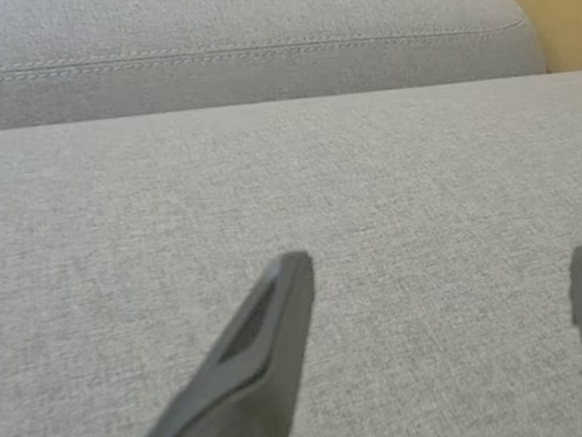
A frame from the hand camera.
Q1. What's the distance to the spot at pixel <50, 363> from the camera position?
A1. ~20.2 cm

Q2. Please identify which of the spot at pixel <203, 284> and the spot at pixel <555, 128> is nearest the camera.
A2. the spot at pixel <203, 284>

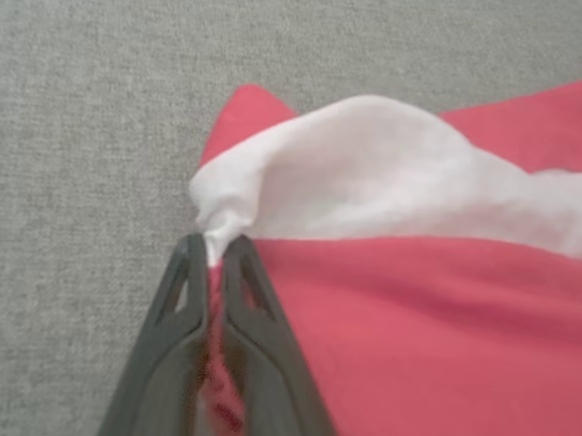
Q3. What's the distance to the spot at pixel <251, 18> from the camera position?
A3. ~16.9 cm

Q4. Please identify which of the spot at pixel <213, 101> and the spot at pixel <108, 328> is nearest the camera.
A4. the spot at pixel <108, 328>

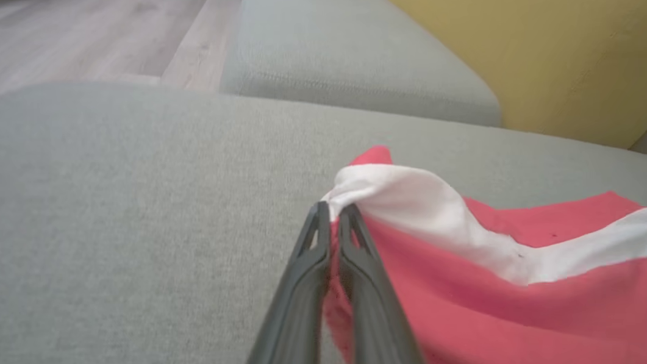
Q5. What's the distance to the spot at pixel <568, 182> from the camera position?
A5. ~30.6 cm

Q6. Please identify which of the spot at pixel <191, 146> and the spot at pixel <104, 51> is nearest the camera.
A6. the spot at pixel <191, 146>

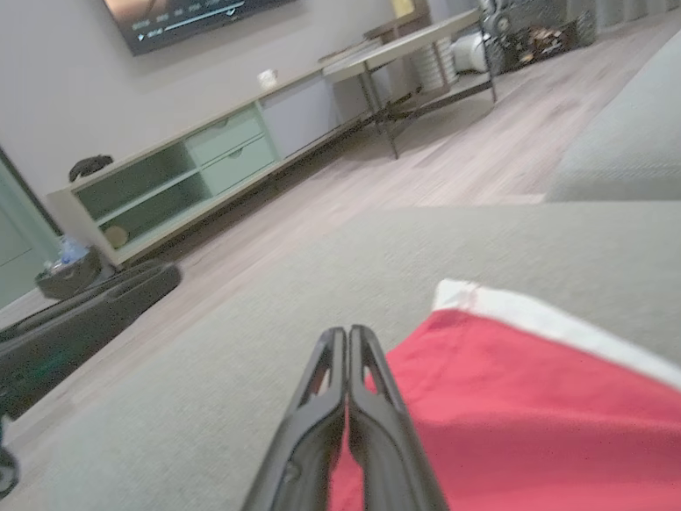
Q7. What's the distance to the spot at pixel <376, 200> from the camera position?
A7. ~176.6 cm

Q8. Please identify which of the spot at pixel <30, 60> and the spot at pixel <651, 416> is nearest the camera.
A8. the spot at pixel <651, 416>

